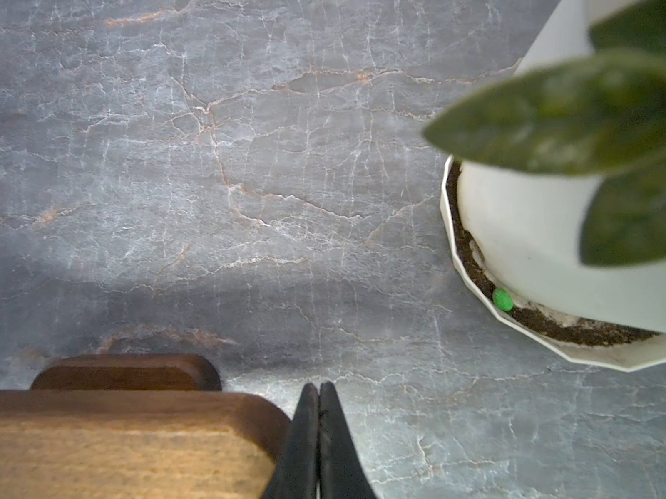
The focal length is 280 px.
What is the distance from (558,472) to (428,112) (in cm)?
21.7

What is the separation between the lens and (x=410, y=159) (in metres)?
0.20

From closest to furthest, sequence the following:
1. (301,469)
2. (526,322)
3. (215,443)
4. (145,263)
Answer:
1. (301,469)
2. (215,443)
3. (526,322)
4. (145,263)

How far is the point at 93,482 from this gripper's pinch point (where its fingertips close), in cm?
8.9

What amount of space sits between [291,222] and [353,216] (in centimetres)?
4.4

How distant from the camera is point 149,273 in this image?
19.9 cm

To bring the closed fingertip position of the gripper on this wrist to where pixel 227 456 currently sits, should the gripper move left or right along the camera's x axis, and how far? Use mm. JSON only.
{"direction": "left", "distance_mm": 31}

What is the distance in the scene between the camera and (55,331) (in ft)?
0.65

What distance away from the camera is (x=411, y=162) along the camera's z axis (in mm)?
196

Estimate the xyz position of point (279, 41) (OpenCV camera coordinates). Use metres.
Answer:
(-0.043, -0.154, 0.216)

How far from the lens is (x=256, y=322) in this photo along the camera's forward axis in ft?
0.62

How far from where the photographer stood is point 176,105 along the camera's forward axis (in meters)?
0.22

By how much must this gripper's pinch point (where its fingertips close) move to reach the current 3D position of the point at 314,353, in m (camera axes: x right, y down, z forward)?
(-0.007, 0.015, 0.088)

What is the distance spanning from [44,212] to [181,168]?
0.12 meters

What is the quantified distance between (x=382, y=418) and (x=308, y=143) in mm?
178

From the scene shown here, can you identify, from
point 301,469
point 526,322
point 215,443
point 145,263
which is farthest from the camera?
point 145,263

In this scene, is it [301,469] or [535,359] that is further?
[535,359]

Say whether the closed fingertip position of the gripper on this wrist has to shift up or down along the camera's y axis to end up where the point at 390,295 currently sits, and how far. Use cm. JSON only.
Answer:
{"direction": "up", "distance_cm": 2.1}

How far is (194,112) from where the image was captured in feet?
0.70

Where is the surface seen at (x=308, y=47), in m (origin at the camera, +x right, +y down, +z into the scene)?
(-0.019, -0.147, 0.214)

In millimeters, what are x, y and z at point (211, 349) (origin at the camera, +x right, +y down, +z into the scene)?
(-84, 64, 189)

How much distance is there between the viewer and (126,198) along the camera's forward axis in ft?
0.68

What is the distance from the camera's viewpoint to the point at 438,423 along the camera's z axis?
17.4 centimetres

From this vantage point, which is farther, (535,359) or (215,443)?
(535,359)

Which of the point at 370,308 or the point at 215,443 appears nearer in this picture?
the point at 215,443

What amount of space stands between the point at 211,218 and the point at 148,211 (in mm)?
52

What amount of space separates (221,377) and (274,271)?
7.5 centimetres
